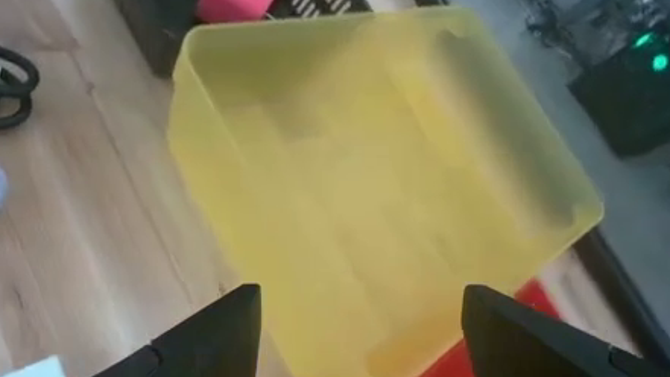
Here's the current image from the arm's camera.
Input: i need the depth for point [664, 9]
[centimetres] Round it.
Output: 253
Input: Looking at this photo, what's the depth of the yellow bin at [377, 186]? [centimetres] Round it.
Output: 34
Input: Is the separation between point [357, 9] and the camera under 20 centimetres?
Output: No
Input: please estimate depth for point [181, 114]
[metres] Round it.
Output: 0.24
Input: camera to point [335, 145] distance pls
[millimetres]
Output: 340
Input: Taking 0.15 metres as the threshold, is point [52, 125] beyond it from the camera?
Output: Yes
